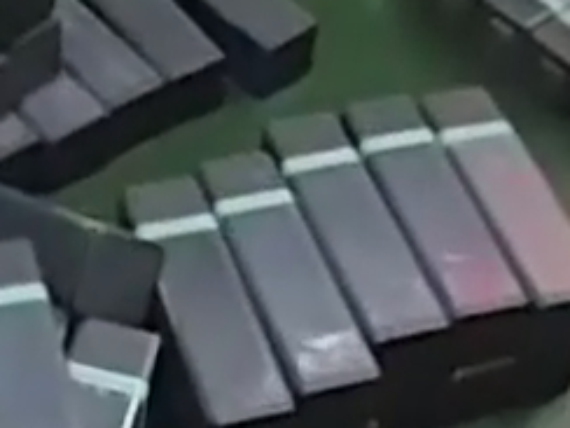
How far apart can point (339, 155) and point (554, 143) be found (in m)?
0.114

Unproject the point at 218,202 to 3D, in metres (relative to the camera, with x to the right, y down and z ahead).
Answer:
(-0.020, -0.003, 0.485)

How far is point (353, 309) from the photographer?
0.464 m

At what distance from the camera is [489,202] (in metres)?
0.498

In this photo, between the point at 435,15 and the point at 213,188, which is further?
the point at 435,15

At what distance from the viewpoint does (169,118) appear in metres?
0.576

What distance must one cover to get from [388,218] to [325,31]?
148 mm

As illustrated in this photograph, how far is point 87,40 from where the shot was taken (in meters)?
0.556

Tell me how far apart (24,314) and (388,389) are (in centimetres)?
11.6

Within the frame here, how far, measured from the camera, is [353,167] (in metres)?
0.502

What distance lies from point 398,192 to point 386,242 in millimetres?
20

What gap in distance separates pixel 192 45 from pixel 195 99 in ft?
0.073

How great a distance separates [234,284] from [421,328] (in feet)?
0.179

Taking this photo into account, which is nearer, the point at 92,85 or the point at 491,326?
the point at 491,326

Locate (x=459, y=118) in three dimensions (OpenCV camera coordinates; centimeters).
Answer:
(5.6, -3.1, 52.6)

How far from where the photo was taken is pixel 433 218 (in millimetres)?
488

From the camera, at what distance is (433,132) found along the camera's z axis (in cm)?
51.7

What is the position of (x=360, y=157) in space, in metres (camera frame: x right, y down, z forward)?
(0.023, -0.017, 0.505)

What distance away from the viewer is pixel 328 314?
18.12 inches

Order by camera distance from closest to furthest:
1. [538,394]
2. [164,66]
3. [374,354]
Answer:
[374,354] → [538,394] → [164,66]

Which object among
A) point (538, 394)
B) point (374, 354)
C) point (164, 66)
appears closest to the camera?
point (374, 354)

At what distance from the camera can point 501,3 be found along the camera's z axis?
1.983ft

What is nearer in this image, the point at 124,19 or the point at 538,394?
the point at 538,394
